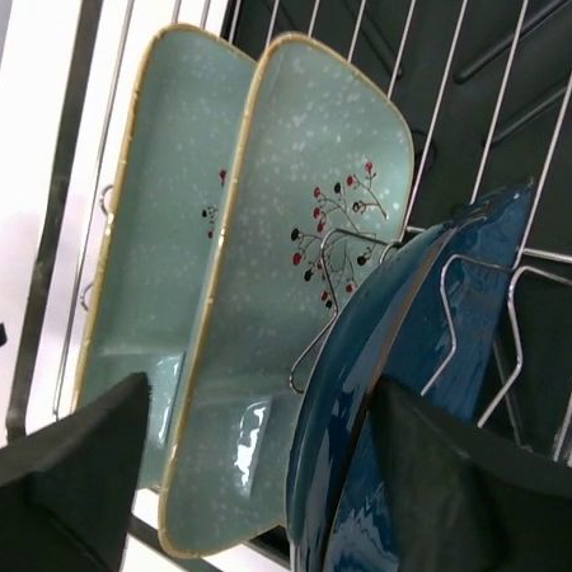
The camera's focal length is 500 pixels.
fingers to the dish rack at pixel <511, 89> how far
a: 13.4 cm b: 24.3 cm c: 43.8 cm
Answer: b: 24.3 cm
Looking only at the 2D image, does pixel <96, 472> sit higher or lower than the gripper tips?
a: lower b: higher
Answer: a: lower
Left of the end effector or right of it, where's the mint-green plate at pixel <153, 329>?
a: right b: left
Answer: b: left
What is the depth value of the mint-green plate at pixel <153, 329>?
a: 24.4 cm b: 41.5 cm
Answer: a: 24.4 cm
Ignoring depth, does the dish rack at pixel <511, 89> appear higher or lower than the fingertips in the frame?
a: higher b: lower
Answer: a: higher
